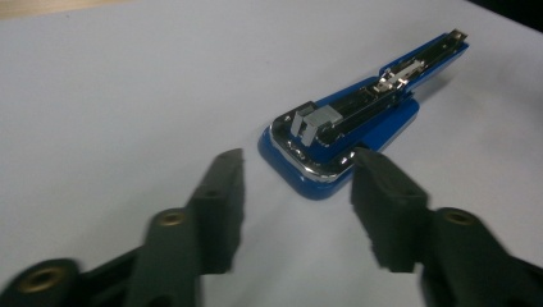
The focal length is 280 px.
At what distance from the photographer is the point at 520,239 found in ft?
0.549

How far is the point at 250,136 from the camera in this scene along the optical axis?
18.5 centimetres

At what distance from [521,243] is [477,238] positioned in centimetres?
15.3

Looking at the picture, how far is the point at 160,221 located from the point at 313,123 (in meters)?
0.096

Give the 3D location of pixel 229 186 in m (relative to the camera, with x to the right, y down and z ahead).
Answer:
(-0.012, 0.009, 0.077)

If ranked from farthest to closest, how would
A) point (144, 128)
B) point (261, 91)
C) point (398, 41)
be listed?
point (398, 41) > point (261, 91) > point (144, 128)

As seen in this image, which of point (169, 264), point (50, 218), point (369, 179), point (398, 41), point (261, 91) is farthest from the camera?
point (398, 41)

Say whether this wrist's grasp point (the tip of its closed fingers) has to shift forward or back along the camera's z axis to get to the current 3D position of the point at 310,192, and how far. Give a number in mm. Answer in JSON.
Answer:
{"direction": "forward", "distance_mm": 45}

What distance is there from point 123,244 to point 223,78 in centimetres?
13.9

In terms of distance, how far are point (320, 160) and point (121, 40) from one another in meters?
0.193

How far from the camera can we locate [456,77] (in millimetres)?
280

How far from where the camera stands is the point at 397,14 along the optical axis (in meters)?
0.356

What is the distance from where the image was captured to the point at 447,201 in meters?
0.177

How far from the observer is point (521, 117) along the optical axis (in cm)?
25.3

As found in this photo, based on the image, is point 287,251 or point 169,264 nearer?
point 169,264

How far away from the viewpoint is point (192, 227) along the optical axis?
0.217ft

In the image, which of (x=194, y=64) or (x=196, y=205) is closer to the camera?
(x=196, y=205)

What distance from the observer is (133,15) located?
25.3 centimetres

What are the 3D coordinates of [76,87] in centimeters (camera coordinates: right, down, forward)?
(-13.3, -4.5, 18.7)

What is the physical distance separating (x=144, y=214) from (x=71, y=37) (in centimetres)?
17.4

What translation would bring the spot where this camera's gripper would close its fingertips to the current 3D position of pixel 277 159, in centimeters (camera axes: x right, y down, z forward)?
(-0.6, -0.4, 5.2)

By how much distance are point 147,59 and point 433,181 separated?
0.749 ft

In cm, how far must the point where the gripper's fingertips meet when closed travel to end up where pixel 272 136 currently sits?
5.6

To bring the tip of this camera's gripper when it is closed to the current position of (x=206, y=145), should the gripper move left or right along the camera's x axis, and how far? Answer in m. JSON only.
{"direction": "left", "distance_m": 0.050}

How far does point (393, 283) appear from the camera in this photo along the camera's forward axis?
13.8cm

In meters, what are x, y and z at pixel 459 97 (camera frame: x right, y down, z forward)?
(0.174, -0.052, 0.256)

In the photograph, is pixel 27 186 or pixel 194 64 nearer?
pixel 27 186
